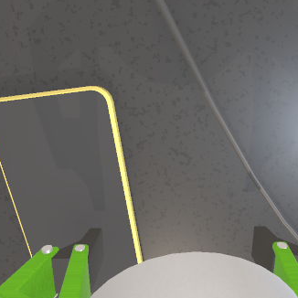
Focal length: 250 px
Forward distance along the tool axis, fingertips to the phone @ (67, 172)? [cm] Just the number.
1.4
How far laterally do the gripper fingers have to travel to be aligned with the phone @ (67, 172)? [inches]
left: 2.5
